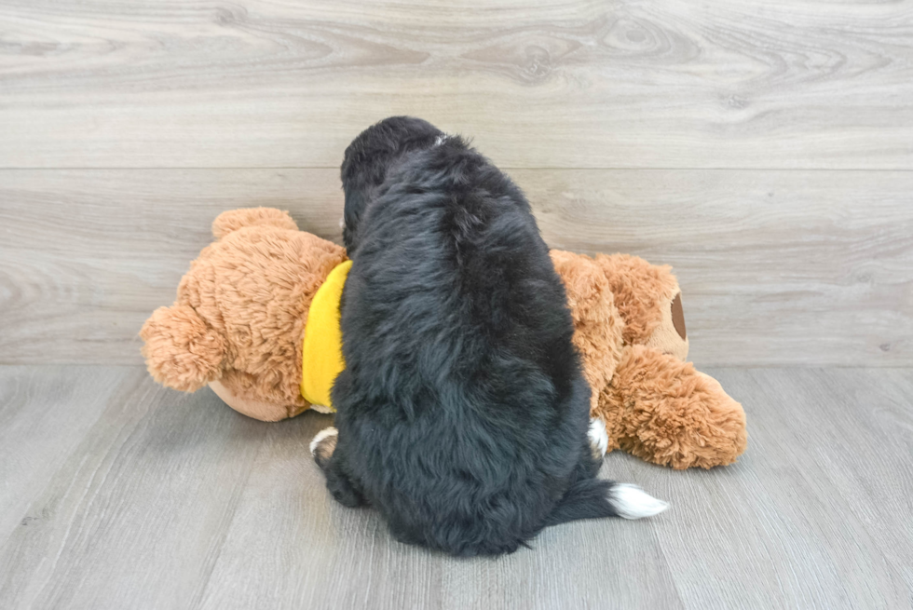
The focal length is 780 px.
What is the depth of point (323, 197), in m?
0.679
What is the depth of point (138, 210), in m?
0.686
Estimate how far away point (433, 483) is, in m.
0.483
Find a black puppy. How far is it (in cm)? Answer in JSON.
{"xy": [457, 356], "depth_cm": 47.3}
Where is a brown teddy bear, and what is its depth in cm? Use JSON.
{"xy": [298, 338], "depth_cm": 59.0}
